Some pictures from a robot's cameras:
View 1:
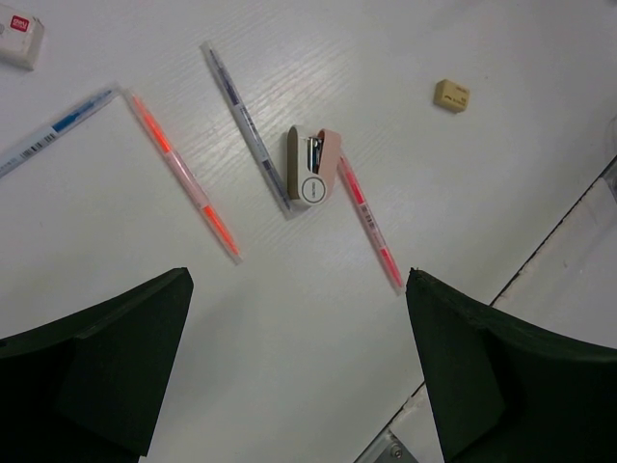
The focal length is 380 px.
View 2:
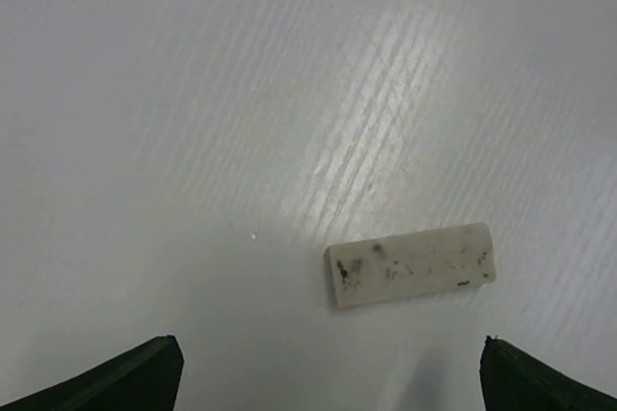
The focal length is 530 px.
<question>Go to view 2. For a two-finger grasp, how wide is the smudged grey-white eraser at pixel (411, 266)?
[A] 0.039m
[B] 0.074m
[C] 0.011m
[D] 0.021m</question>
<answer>[D] 0.021m</answer>
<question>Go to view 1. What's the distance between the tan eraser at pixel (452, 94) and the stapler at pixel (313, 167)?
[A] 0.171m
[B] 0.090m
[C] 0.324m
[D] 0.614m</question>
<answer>[A] 0.171m</answer>
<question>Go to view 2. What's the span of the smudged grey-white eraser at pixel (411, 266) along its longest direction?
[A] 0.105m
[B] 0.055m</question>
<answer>[B] 0.055m</answer>
